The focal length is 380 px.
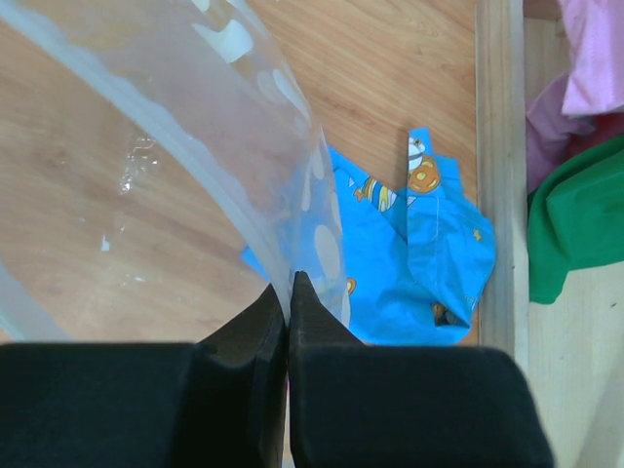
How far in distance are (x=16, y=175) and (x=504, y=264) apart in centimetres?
43.9

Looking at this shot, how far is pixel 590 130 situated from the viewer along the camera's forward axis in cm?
31.0

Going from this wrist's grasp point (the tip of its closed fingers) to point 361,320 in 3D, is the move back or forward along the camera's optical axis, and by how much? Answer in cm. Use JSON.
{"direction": "forward", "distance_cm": 19.4}

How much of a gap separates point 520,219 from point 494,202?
32 millimetres

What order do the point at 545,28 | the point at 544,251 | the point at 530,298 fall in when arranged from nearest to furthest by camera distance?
the point at 544,251, the point at 530,298, the point at 545,28

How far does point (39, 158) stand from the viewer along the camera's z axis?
0.319 meters

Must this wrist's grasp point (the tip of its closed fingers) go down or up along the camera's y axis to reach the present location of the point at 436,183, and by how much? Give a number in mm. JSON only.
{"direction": "up", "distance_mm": 63}

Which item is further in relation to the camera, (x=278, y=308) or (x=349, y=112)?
(x=349, y=112)

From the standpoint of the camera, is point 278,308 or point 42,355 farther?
point 278,308

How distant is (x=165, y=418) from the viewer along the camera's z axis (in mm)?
30

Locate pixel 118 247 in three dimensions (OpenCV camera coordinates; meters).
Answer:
(-0.167, 0.014, 0.331)

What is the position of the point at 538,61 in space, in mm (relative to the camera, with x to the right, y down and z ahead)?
(247, -182, 404)

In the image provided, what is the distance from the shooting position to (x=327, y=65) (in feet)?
1.200

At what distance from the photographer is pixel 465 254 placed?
33.6 cm

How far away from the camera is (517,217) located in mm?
344

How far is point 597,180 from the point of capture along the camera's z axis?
23.5cm

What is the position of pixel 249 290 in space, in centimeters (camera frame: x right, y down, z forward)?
(-5.6, 5.4, 35.2)

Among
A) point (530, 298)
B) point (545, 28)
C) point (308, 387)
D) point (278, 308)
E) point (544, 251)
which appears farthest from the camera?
point (545, 28)

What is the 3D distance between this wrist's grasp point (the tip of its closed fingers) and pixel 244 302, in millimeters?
214

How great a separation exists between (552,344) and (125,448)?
0.481 metres

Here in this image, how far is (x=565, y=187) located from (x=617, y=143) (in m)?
0.045

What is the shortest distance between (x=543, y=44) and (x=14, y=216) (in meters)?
0.544

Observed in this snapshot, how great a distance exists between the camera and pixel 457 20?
0.392m

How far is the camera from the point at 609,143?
9.23 inches

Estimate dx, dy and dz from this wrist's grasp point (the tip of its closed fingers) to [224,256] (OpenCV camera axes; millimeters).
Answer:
(-71, 4, 199)

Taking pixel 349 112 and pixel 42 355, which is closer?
pixel 42 355

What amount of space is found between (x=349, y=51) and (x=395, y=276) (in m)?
0.224
